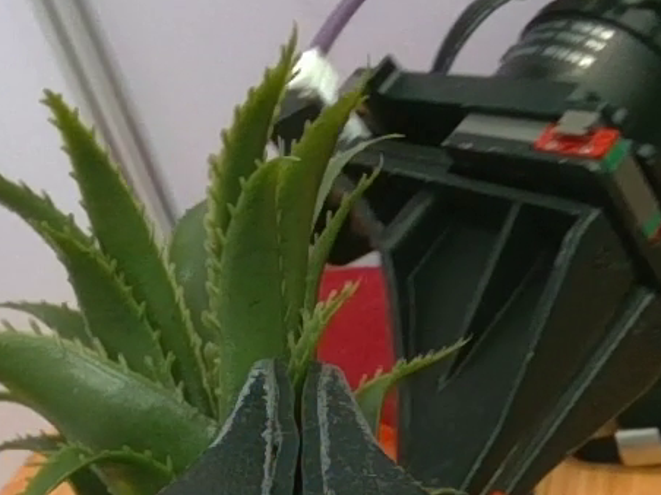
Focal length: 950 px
How far does the point at (236,29) lie from the point of view of this shot?
0.674 metres
camera distance: the point at (600,349) less than the point at (173,313)? (Y/N)
N
Need depth of the point at (439,151) from the camera.
0.253 metres
Could you estimate how much farther the point at (631,319) is from the camera than the point at (189,335)?
0.071 metres
